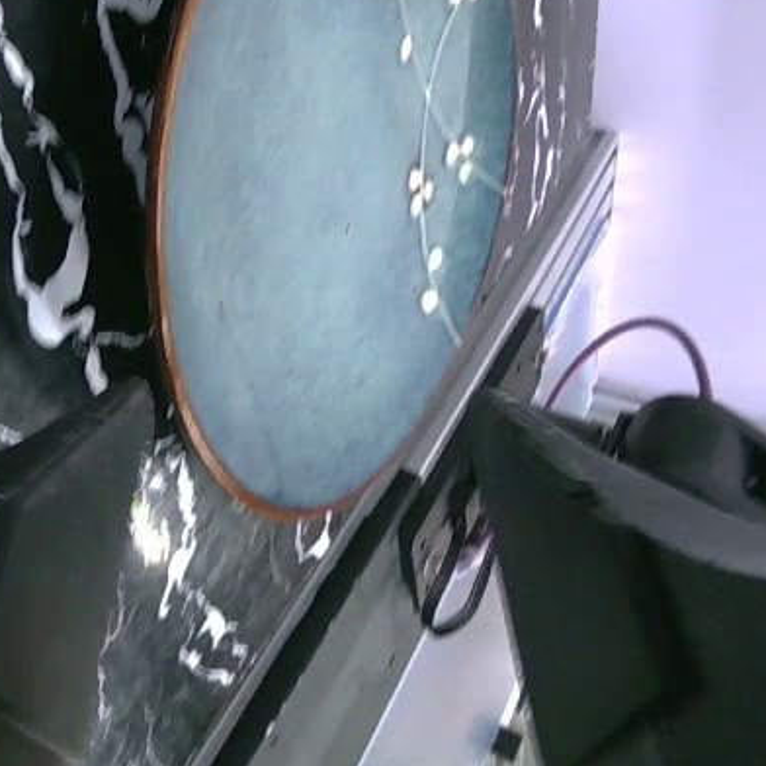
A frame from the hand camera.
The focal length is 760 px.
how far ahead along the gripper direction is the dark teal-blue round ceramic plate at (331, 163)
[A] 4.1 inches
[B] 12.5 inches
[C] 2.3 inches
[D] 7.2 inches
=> A
